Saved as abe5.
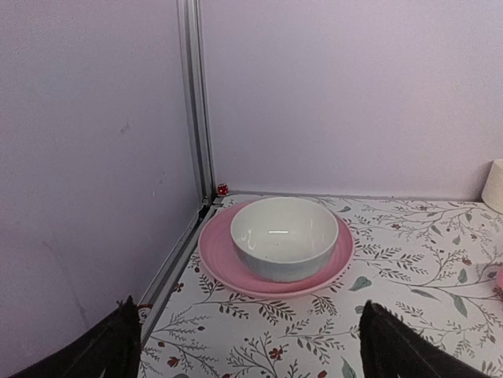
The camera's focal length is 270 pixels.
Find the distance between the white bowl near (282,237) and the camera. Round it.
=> 32 cm
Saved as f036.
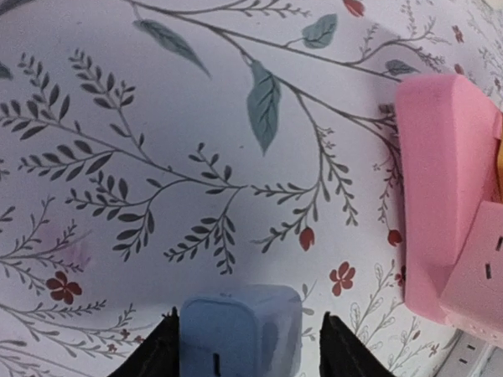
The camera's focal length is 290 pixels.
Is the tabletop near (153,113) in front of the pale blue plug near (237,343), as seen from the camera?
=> No
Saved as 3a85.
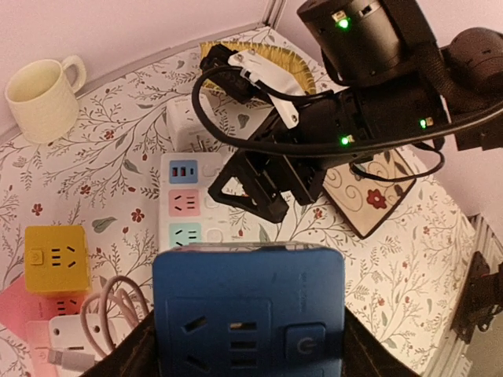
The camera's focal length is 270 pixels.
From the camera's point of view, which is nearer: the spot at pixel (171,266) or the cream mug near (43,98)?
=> The spot at pixel (171,266)
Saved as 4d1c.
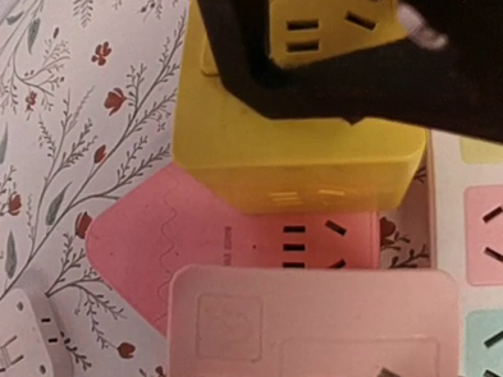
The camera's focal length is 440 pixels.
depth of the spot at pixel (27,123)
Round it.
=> 28 cm
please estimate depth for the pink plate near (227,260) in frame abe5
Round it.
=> 31 cm
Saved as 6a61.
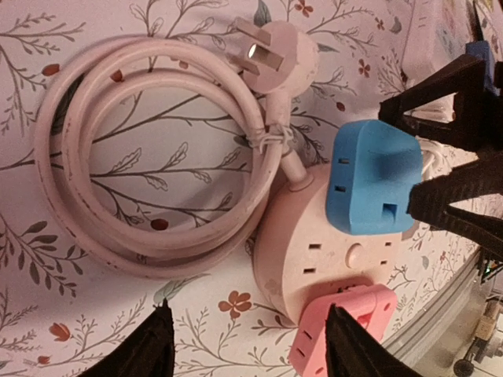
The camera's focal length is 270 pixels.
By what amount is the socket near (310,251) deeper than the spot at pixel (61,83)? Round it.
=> 4 cm
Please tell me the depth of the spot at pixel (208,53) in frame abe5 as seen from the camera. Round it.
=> 43 cm
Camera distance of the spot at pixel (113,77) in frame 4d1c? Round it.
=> 25 cm
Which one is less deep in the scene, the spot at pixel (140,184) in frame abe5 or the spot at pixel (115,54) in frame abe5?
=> The spot at pixel (115,54) in frame abe5
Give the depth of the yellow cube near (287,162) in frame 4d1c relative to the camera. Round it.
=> 10 cm
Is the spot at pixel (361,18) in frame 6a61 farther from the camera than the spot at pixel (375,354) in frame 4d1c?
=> Yes
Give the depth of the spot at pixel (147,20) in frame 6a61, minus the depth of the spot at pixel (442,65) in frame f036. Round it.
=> -5 cm
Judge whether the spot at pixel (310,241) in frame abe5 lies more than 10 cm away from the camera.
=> Yes
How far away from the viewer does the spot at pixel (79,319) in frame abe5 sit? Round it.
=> 21 cm
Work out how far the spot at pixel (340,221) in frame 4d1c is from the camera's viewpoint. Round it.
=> 14 cm
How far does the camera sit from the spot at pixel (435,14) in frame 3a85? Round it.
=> 35 cm
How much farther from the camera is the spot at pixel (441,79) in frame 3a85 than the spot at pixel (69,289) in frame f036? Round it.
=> 2 cm
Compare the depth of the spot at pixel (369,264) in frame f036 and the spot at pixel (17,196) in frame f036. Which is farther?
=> The spot at pixel (369,264) in frame f036
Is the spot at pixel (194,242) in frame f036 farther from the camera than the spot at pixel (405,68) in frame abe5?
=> No
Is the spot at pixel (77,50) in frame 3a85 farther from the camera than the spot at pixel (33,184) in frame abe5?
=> Yes
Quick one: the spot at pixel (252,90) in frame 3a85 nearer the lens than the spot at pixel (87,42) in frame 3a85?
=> Yes
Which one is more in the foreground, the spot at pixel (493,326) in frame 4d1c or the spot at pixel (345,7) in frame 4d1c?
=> The spot at pixel (345,7) in frame 4d1c
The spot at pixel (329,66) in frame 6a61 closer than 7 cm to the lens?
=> No
